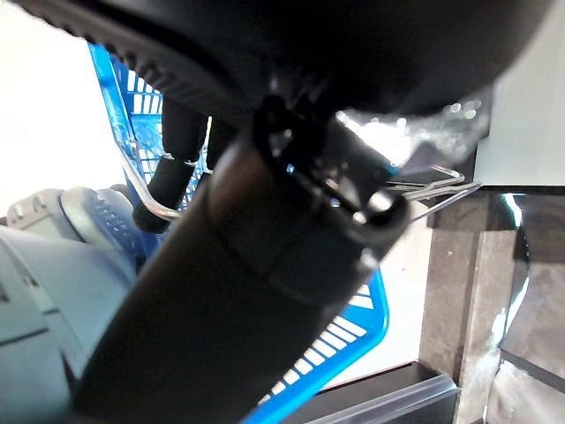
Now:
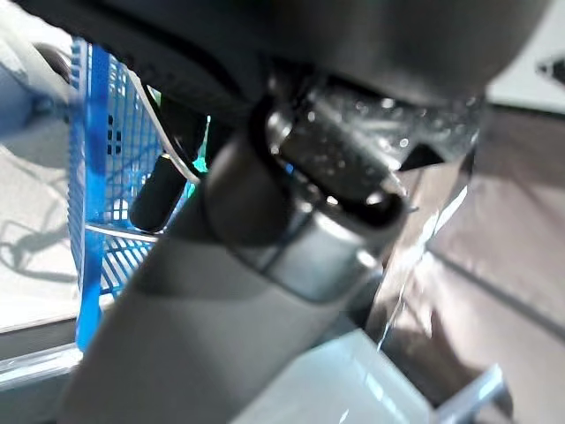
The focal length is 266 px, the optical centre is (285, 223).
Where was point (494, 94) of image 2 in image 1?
[531, 184]
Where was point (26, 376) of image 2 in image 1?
out of view
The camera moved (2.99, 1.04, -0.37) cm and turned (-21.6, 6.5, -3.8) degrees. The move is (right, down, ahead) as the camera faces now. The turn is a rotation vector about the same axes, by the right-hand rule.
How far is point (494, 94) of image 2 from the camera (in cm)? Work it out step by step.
Same point in image 1: (531, 184)
Lens distortion: small
Without the rotation = (531, 184) rotated by (21.6, -6.5, 3.8) degrees = (510, 97)
Shift in x = 510 - 494 = 16 px
Pixels from centre = 510 - 285 = 225 px
Depth = (focal length * move right - pixels from centre * move ahead) / shift = (266 * 2.99 - 225 * (-0.37)) / 16 = (795.34 - (-83.25)) / 16 = 878.59 / 16 = 54.9 cm
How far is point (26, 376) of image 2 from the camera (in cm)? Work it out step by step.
Same point in image 1: out of view, so can't triangulate
Depth: about 47.7 cm
